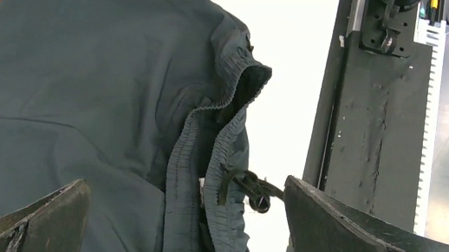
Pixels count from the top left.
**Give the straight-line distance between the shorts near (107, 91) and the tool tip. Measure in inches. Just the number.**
11.6

